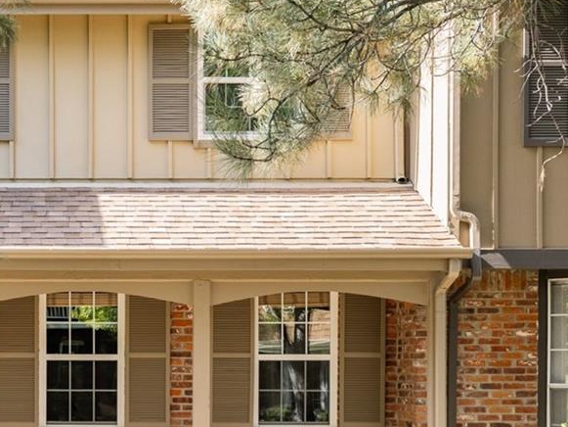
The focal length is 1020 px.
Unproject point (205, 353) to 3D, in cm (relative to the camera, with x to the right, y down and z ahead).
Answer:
(-71, 125, 915)

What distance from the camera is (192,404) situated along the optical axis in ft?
32.7

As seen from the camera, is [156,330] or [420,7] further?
[156,330]

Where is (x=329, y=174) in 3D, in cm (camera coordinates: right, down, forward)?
(43, -38, 1041)

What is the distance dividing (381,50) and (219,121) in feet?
3.62

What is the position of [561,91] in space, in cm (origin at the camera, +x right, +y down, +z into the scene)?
(241, -107, 966)

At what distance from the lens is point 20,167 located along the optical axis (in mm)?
9769

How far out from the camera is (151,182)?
10002 mm

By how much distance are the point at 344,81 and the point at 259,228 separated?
3188mm

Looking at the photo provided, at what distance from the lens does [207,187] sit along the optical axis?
1000cm

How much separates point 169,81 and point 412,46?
4.05 metres

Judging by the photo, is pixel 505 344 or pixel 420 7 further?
pixel 505 344

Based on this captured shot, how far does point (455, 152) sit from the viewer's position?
9.43m

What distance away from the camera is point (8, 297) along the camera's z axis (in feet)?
28.8

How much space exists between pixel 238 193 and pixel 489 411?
3.07 meters

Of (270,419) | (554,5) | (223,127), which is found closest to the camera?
(223,127)

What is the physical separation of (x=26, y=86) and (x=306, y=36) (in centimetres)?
456

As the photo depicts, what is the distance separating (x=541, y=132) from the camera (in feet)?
31.7

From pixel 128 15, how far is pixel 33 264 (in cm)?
276

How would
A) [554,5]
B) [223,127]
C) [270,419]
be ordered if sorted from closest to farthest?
[223,127]
[554,5]
[270,419]

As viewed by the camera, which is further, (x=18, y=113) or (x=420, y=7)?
(x=18, y=113)

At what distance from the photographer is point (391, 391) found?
10669 mm

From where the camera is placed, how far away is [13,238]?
8.70 m
